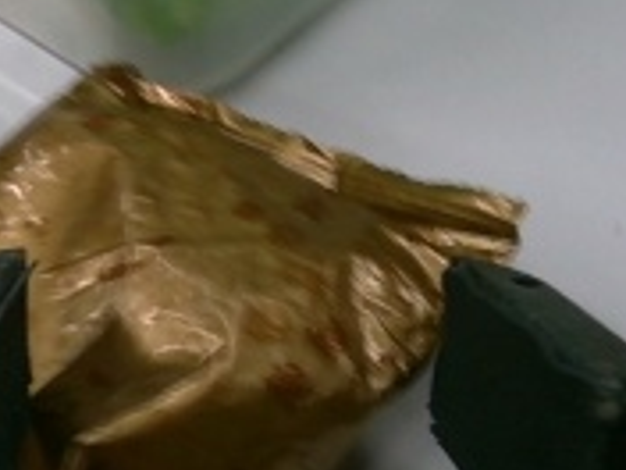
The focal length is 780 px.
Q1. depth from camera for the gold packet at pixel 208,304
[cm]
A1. Maybe 9 cm.

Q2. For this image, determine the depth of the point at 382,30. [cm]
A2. Depth: 19 cm.

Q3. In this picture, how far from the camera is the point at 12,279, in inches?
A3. It's roughly 3 in from the lens.

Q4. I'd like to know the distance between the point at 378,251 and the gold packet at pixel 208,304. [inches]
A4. They're about 1 in apart.

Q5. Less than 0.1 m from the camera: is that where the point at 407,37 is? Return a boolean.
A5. false

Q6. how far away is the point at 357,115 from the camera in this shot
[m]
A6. 0.17 m or so.

